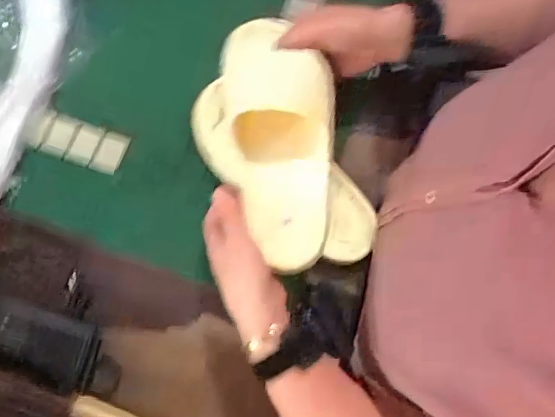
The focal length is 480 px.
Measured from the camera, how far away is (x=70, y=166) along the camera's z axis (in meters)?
0.53

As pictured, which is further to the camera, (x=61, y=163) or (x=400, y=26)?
(x=61, y=163)

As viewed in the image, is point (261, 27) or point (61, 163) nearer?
point (261, 27)

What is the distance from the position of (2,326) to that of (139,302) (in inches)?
5.54

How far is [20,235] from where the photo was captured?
1.680 feet

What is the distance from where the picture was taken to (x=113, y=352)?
1.626 feet

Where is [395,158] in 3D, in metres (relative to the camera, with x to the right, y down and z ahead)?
(0.134, -0.057, 0.542)

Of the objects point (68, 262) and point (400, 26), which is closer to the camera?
point (400, 26)

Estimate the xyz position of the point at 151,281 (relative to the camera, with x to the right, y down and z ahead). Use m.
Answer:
(-0.138, 0.079, 0.521)

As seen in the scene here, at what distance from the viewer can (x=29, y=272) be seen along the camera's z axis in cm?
50.6

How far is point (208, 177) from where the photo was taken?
54.2cm

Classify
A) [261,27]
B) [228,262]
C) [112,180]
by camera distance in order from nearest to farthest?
[228,262]
[261,27]
[112,180]

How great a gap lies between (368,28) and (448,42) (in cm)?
8.3

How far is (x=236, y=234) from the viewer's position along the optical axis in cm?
43.7

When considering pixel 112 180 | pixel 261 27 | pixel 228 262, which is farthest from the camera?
pixel 112 180

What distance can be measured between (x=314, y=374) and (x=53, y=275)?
0.966 ft

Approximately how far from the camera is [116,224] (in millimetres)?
524

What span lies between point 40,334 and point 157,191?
190mm

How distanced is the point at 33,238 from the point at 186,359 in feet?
0.69

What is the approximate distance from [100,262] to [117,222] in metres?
0.05

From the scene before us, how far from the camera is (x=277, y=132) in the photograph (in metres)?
0.42

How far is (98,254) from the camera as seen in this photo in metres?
0.52

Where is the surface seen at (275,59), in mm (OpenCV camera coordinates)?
(-2, -145, 463)
